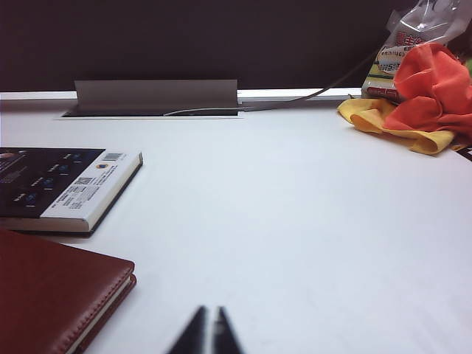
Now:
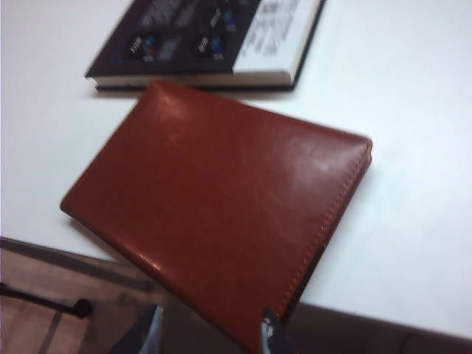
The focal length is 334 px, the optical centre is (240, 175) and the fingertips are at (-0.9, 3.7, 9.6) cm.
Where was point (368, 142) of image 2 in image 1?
[131, 265]
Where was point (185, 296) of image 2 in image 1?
out of view
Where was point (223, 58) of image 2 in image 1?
[34, 207]
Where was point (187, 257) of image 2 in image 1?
out of view
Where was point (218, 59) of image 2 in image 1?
[30, 207]
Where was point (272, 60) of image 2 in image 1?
[75, 211]
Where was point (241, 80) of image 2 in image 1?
[46, 222]
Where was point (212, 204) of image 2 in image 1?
out of view
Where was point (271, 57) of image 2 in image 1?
[74, 210]
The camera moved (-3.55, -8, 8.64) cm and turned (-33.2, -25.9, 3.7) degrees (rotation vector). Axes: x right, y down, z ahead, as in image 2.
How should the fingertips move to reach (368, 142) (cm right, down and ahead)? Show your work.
Match in image 1: (131, 265)
Lens distortion: small
Without the rotation = (131, 265) rotated by (33.2, 25.9, -3.7) degrees = (289, 64)
Parallax in x = 289 - 368 = -79 px
Pixels from centre = 289 - 240 = 49 px
Depth = (focal length * move right - pixels from centre * move ahead) / parallax = (334 * (-3.55) - 49 * 8.64) / (-79) = (-1185.7 - 423.36) / (-79) = -1609.06 / (-79) = 20.4 cm
Right of the camera = (x - centre x) * depth / focal length = (368 - 240) * 20.4 / 334 = 7.8 cm
Down from the camera = (y - centre y) * depth / focal length = (142 - 175) * 20.4 / 334 = -2.0 cm
Offset = (right, down, depth) - fingertips = (7.8, -2.0, 20.4) - (-0.9, 3.7, 9.6) = (8.7, -5.7, 10.8) cm
Between the fingers? no
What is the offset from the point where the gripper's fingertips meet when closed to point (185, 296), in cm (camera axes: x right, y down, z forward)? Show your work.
Match in image 1: out of view, so can't triangulate
Depth by eye ~ 20.9 cm
Right of the camera = (x - centre x) * depth / focal length = (185 - 240) * 20.9 / 334 = -3.4 cm
Down from the camera = (y - centre y) * depth / focal length = (296 - 175) * 20.9 / 334 = 7.6 cm
Offset = (right, down, depth) - fingertips = (-3.4, 7.6, 20.9) - (-0.9, 3.7, 9.6) = (-2.5, 3.9, 11.3) cm
Between the fingers? no
